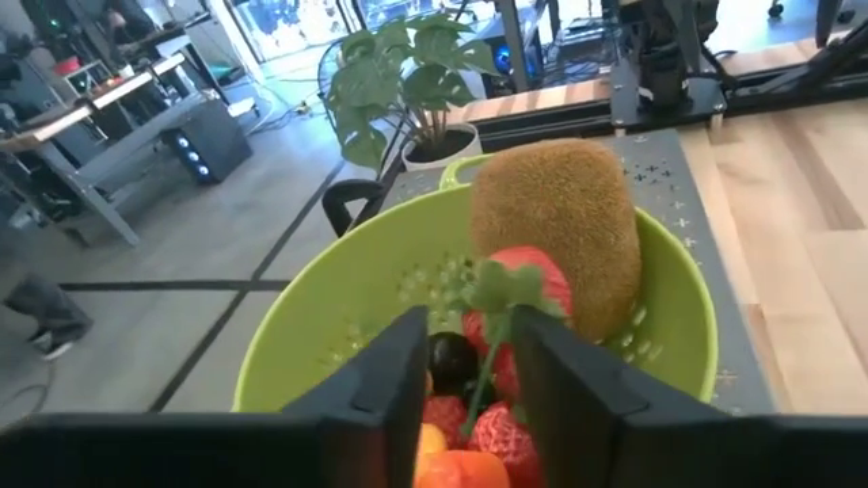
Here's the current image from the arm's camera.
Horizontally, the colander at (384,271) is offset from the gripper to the left.
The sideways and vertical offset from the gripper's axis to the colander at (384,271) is 4 cm left and 3 cm down.
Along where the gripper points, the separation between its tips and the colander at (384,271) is 10 cm.
